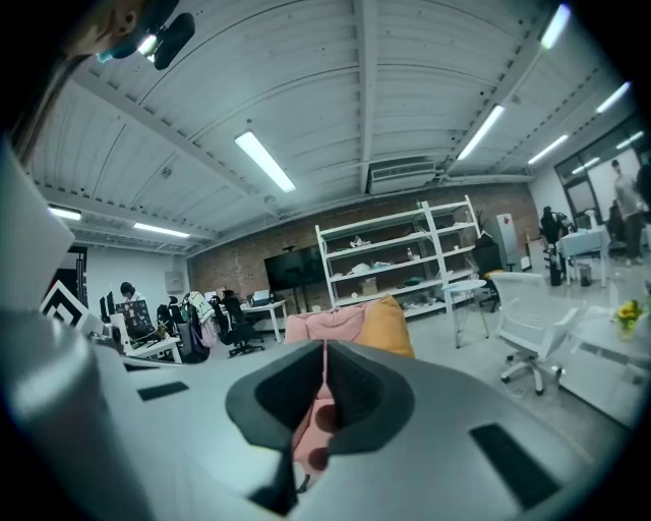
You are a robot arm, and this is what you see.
What's the camera depth reading for the spot at pixel <231, 231> (meters)? Leave out the unit.
Answer:
3.70
At what distance from the camera does the spot at pixel <312, 127> appear (meters)? Leave out the unit.
Answer:
1.54
Hey, which is nearer the camera, the spot at pixel <307, 223> or the spot at pixel <424, 266>?
Answer:
spot at pixel <424, 266>
Depth of the spot at pixel <359, 172> from the viewer (meters)? Leave out the unit.
Answer:
2.70
what depth is the spot at pixel <270, 326> at
I need it in meters. Leave out the unit.
Answer:
3.33
Could you check if the spot at pixel <367, 286> is closer to the camera than 1.8m? Reply YES or NO.
Answer:
NO
